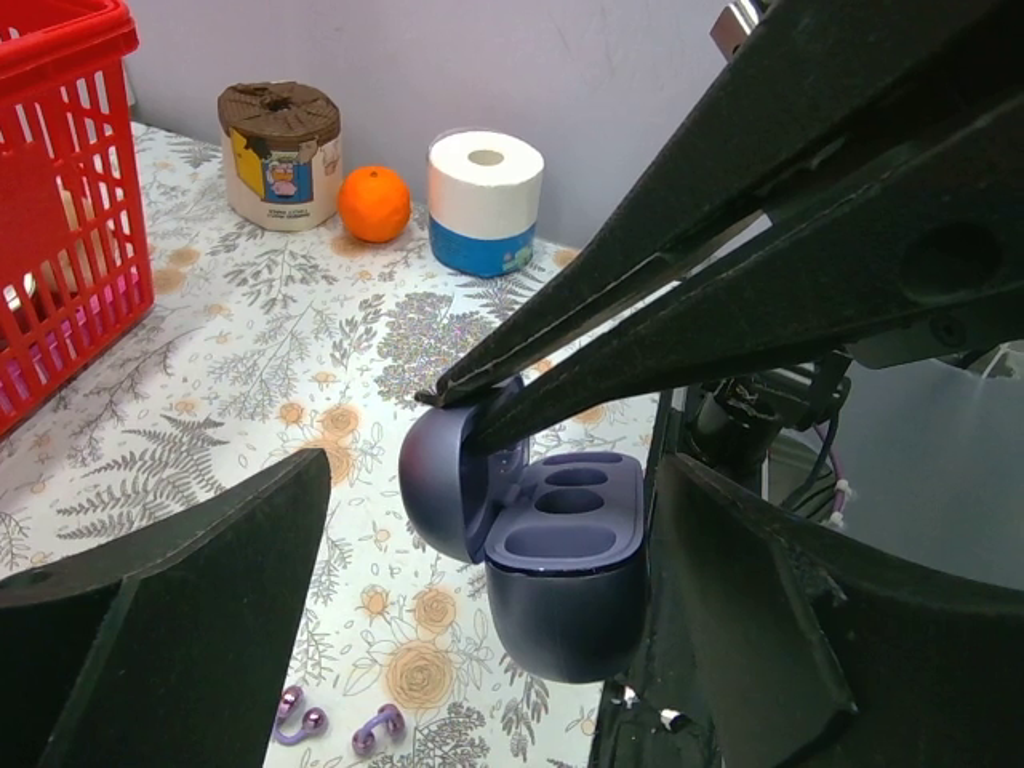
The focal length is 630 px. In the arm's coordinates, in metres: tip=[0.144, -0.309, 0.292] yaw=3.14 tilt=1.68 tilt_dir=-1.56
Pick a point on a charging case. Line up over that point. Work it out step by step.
Charging case: at (552, 527)
Spot straight below the gripper: below the image
Gap right in the image ≈ 0.008 m
Gap up in the image ≈ -0.033 m (measured in the arm's xy plane; from this camera angle, the point appears above the landing spot)
Image right, in the arm's axes = (cos(yaw), sin(yaw)) = (cos(3.14), sin(3.14)) = (-1.000, 0.002)
Image up, in the arm's axes = (-sin(yaw), cos(yaw)) = (-0.002, -1.000)
Move = gap right × image right + gap up × image up = 0.008 × (-1.000, 0.002) + (-0.033) × (-0.002, -1.000) = (-0.008, 0.033) m
Target = tip + move = (0.144, -0.309) + (-0.008, 0.033) = (0.136, -0.276) m
Distance to move = √((-0.008)² + 0.033²) = 0.034 m
Lined up before the move (within 0.02 m)? 0.034 ≥ 0.02, so no
